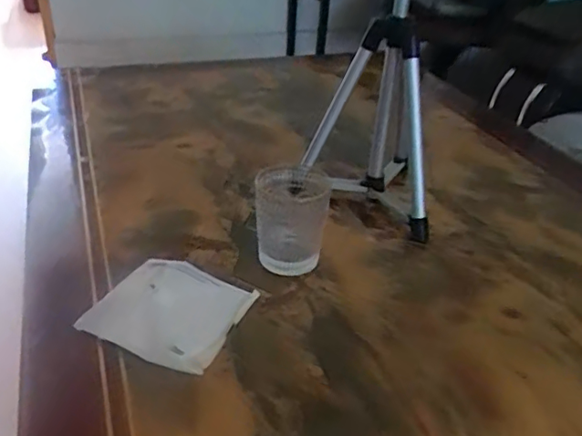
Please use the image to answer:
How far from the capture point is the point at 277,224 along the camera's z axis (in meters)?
0.563

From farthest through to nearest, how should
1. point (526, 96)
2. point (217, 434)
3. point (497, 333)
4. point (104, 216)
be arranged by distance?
point (526, 96), point (104, 216), point (497, 333), point (217, 434)

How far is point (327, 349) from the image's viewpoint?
1.656ft

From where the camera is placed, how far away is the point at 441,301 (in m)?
0.575

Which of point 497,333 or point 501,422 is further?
point 497,333

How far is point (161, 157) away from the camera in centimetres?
82.5

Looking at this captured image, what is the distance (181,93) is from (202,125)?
0.123 metres

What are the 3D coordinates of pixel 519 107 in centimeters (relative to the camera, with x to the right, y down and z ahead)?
(63.9, -31.0, 156.2)

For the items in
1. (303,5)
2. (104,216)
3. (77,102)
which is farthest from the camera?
(303,5)

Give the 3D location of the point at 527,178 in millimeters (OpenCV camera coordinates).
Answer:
(328, -55, 774)

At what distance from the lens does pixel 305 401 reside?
1.492 feet

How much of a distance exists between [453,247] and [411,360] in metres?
0.202

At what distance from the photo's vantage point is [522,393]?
1.527 ft

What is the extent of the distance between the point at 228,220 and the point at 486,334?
31.3cm

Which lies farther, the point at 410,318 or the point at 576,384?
the point at 410,318

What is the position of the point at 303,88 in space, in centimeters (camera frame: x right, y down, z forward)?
(2.3, -24.5, 106.0)

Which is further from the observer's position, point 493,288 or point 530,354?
point 493,288

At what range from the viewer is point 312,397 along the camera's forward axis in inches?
18.07

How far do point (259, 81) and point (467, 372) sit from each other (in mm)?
736

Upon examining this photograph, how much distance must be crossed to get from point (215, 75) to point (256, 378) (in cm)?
76.8

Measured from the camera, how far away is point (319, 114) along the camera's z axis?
0.991 m

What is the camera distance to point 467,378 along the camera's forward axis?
1.569ft

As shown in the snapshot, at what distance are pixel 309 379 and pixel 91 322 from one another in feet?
0.643
